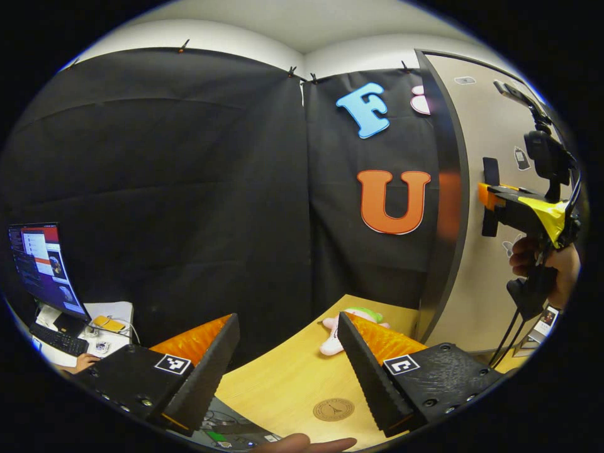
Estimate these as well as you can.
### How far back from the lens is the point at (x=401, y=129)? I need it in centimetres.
Around 69.0 centimetres.

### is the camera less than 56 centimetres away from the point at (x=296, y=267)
no

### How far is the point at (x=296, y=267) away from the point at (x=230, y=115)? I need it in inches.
~33.2 inches

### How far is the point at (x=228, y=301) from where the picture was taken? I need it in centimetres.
Estimated at 77.7 centimetres.

